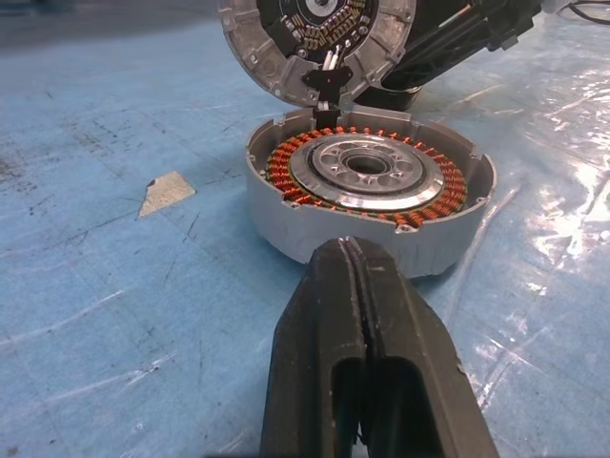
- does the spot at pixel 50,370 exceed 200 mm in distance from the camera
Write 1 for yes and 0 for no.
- 0
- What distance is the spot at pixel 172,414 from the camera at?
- About 97 mm
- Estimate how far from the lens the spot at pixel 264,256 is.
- About 145 mm
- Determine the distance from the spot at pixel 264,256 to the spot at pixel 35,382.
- About 79 mm
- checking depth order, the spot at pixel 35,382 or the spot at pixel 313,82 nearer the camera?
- The spot at pixel 35,382
